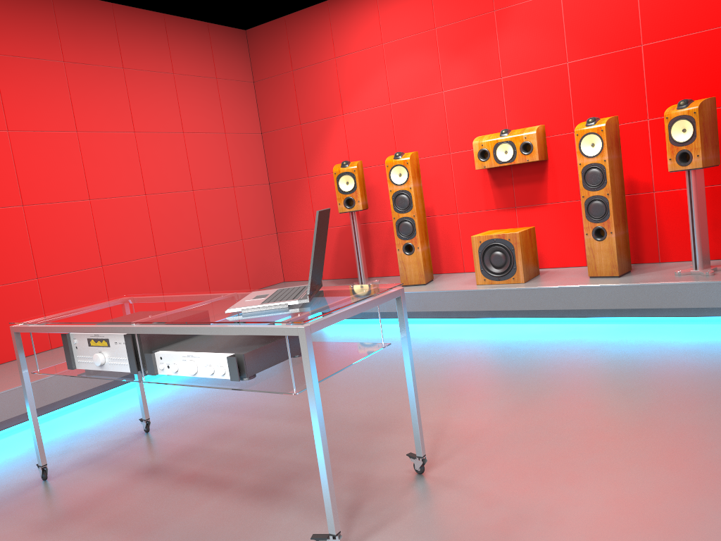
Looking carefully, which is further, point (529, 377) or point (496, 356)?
point (496, 356)

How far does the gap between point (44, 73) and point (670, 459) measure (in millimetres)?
4462

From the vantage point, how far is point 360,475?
7.46 feet

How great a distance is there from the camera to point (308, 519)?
2.01 m

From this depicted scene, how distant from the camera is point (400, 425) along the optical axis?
8.88 ft

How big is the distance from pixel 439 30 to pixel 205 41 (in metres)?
2.13

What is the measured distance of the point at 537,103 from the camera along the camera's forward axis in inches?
185

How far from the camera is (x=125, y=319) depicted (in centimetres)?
218

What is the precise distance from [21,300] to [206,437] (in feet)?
6.84

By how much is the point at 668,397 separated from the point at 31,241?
3.96 m

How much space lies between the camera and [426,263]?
4.93 metres

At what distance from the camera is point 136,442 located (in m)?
2.96

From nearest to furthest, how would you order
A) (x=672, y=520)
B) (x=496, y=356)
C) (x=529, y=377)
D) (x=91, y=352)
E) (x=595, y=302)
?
(x=672, y=520)
(x=91, y=352)
(x=529, y=377)
(x=496, y=356)
(x=595, y=302)

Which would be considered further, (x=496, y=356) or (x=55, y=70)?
(x=55, y=70)

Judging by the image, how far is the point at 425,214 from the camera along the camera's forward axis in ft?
16.4

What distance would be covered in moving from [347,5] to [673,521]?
4.86 m

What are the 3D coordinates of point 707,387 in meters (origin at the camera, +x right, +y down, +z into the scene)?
(1.48, 0.50, 2.66)

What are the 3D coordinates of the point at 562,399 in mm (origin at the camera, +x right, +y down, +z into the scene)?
(890, 568, 2745)

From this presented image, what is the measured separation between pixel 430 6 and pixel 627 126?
183cm

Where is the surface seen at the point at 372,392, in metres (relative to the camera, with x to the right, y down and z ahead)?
(0.06, 0.63, 3.21)

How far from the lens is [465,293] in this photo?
441cm

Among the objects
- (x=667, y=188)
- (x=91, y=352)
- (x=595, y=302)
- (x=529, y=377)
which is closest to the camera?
(x=91, y=352)

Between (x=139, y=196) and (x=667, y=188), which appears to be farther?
(x=139, y=196)
